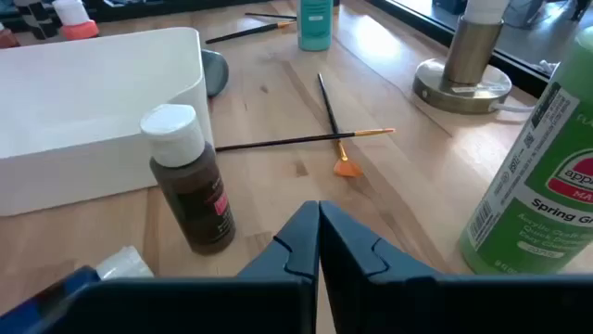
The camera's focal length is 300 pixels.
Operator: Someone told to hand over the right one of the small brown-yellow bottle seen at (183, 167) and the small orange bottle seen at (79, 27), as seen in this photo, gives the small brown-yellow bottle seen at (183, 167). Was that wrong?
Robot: No.
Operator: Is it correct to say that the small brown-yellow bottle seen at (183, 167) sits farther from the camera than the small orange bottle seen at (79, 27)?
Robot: No.
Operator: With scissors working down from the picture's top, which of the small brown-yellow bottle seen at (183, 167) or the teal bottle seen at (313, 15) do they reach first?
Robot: The teal bottle.
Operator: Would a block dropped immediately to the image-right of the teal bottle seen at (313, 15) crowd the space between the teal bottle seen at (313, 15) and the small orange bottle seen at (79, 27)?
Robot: No.
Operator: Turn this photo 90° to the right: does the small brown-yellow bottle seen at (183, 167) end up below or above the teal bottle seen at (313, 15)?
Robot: Above.
